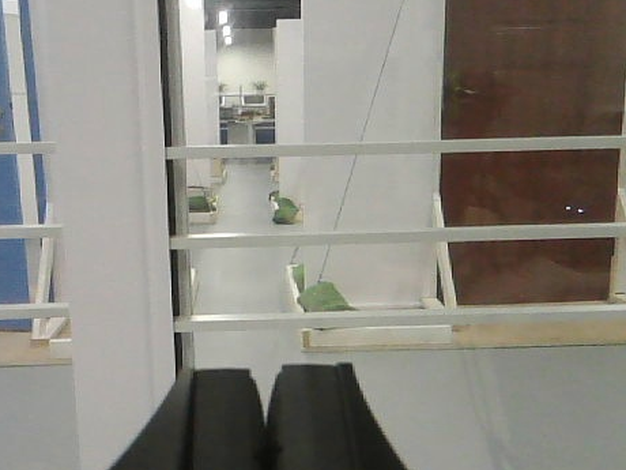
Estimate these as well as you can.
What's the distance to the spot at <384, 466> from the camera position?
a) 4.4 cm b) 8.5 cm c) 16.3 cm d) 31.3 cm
b
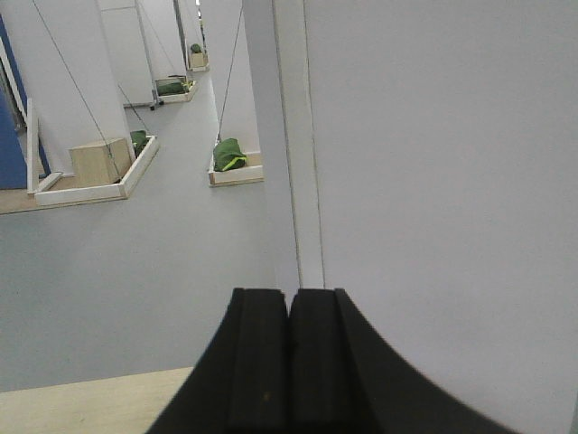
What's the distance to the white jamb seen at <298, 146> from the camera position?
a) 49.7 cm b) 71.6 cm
a
